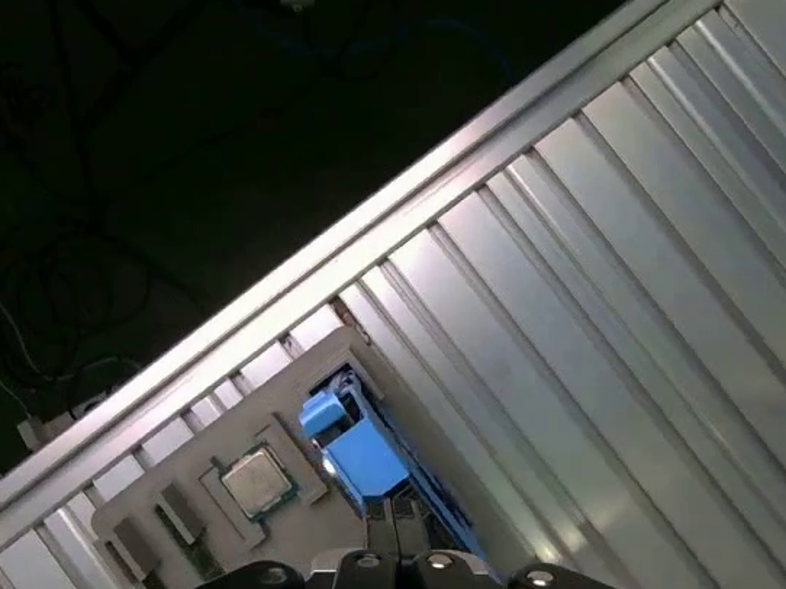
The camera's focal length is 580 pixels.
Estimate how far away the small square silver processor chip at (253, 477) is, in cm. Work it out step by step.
Actual span ≈ 3.4 cm
Edges: (241, 458), (272, 506)
Apparent span = √((272 − 241)² + (506 − 458)²) = 57 px
Distance = focal length × actual span / apparent span = 580 × 3.4 / 57 = 34.6 cm
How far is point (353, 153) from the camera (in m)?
1.219
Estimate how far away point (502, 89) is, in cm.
122.8
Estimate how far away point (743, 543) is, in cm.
36.0
